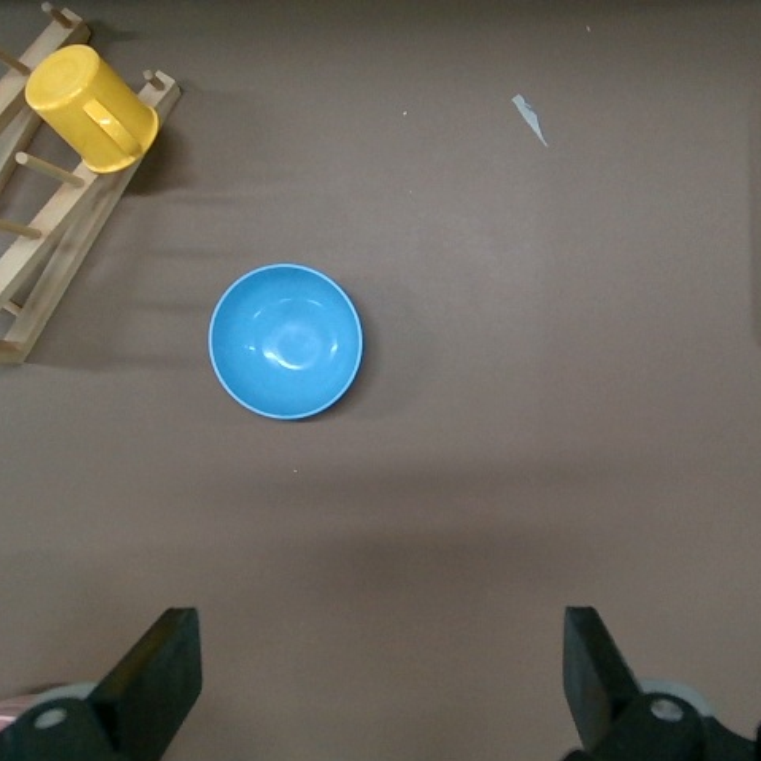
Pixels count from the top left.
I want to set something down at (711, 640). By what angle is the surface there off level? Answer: Approximately 0°.
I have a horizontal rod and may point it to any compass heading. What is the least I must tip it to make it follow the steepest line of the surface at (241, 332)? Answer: Approximately 36°.
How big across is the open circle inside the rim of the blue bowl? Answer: Approximately 4.9 in.
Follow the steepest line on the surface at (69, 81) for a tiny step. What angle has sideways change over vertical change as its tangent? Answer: Approximately 65°.
